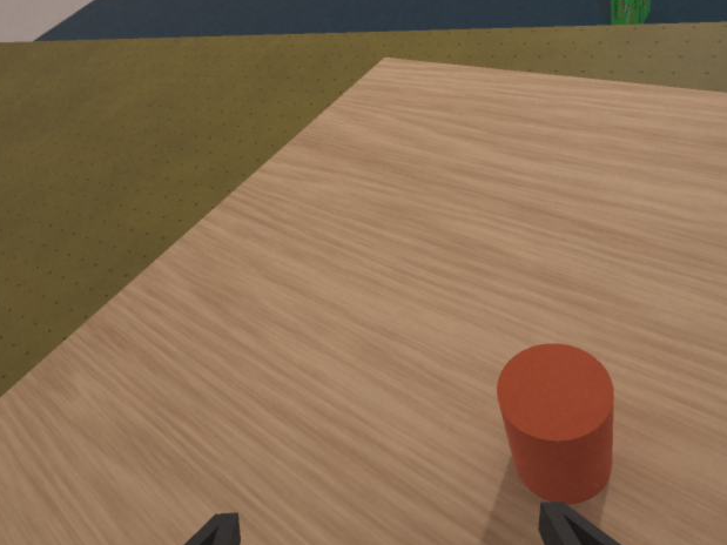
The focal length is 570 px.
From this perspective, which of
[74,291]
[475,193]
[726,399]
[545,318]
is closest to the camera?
[726,399]

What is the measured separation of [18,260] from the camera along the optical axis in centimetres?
35.3

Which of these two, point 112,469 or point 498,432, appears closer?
point 498,432

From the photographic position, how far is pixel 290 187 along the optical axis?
0.317 metres

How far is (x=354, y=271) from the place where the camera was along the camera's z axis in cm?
25.5

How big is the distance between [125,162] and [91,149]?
0.054m

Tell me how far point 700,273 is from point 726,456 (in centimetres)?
6.9

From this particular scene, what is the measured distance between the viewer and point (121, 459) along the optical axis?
0.730ft

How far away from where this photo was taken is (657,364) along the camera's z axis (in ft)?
0.603

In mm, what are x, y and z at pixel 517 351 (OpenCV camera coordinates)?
(55, 28, 203)

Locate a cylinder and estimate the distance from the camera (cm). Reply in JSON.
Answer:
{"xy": [558, 421], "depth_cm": 13.9}

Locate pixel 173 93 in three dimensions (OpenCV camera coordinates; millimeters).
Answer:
(-154, -145, 460)

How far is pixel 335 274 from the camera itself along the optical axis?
0.258m

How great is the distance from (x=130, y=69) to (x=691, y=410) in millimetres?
530

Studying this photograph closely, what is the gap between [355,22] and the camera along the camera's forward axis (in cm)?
257.5

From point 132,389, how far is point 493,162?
19.8 cm

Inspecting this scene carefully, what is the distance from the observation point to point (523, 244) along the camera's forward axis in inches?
9.30

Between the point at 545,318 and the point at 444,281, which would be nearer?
the point at 545,318
